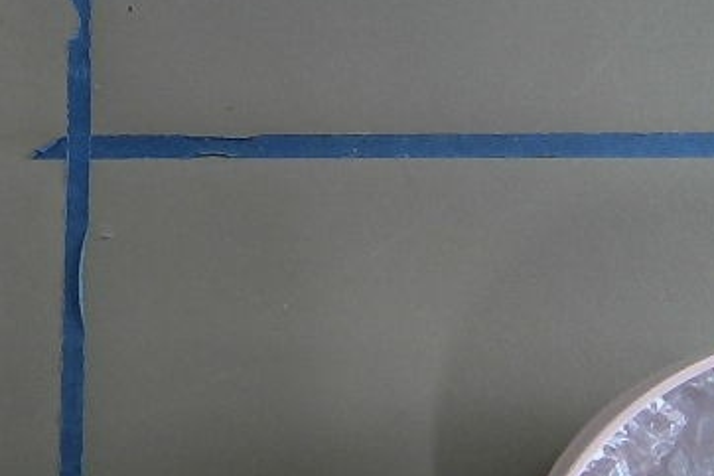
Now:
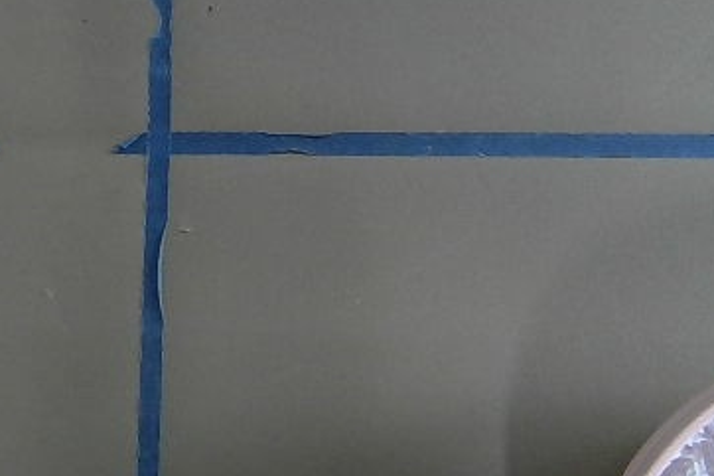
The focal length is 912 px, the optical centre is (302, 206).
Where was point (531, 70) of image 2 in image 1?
[455, 70]
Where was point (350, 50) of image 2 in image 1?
[273, 51]
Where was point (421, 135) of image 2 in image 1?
[345, 136]
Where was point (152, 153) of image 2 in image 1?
[72, 157]
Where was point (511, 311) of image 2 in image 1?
[438, 313]
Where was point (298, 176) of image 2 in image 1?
[222, 180]
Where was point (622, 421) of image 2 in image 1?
[550, 423]
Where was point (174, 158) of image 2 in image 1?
[94, 163]
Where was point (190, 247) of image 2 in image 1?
[111, 254]
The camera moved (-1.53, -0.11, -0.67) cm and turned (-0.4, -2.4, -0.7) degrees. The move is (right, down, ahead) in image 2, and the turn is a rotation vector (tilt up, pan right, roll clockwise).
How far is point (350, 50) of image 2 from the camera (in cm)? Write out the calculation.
Match in image 1: (273, 51)
Lens distortion: small
Corrected for the turn = (273, 51) rotated by (0.4, 2.4, 0.7) degrees = (313, 44)
Disparity in x = 313 − 350 = -37 px
Pixels from centre = 313 − 302 = 11 px
Depth = (focal length × move right − pixels from centre × move ahead) / disparity = (912 × (-1.53) − 11 × (-0.67)) / (-37) = (-1395.36 − (-7.37)) / (-37) = -1387.99 / (-37) = 37.5 cm
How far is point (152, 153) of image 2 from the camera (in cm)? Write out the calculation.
Match in image 1: (72, 157)
Lens distortion: small
Corrected for the turn = (72, 157) rotated by (0.4, 2.4, 0.7) degrees = (113, 149)
Disparity in x = 113 − 152 = -39 px
Pixels from centre = 113 − 302 = -189 px
Depth = (focal length × move right − pixels from centre × move ahead) / disparity = (912 × (-1.53) − (-189) × (-0.67)) / (-39) = (-1395.36 − 126.63) / (-39) = -1521.99 / (-39) = 39.0 cm
